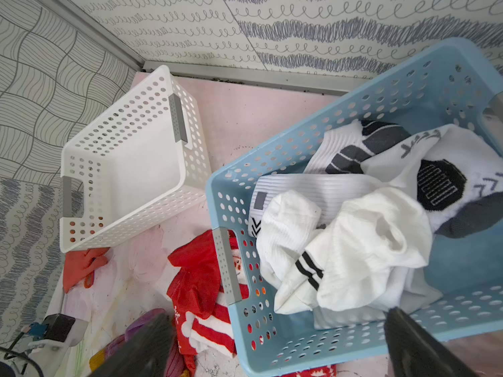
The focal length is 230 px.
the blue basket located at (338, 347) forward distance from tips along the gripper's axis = 6.0 cm
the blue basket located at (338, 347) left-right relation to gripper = Right
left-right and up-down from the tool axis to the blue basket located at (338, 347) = Right 5.5 cm; down 11.2 cm
